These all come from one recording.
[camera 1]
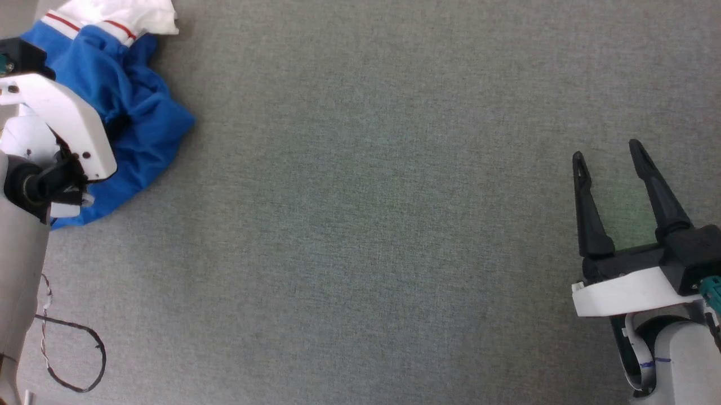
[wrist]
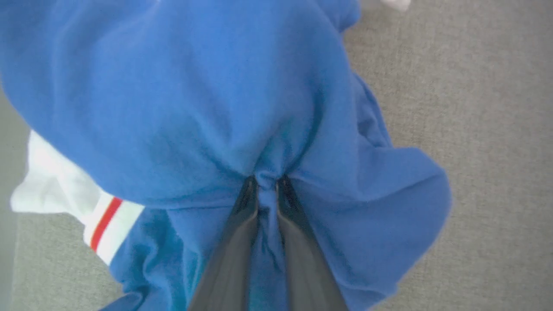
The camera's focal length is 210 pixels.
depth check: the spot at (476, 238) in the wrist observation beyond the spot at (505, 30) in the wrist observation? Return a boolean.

False

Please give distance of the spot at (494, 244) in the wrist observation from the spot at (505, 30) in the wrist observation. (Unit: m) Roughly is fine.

Roughly 0.15 meters

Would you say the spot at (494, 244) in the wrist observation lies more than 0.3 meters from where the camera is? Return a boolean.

False

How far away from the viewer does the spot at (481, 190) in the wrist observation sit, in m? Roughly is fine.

Roughly 0.13 meters

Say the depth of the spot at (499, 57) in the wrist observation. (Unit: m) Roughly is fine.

Roughly 0.14 meters

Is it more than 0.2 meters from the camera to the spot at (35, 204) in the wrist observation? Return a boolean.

False

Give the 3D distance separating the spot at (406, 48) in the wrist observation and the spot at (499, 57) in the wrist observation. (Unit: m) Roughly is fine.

Roughly 0.07 meters

